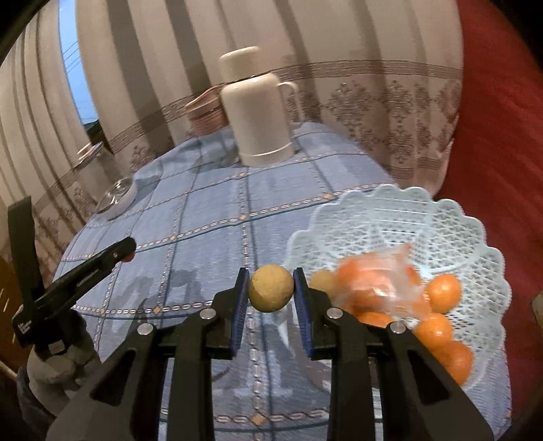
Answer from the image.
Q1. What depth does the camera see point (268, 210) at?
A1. 0.303m

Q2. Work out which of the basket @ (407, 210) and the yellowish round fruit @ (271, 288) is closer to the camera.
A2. The yellowish round fruit

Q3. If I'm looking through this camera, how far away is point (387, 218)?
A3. 0.205m

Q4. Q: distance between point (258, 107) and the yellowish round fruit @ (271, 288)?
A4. 0.337m

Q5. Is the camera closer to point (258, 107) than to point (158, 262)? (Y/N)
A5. N

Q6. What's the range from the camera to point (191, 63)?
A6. 0.445m

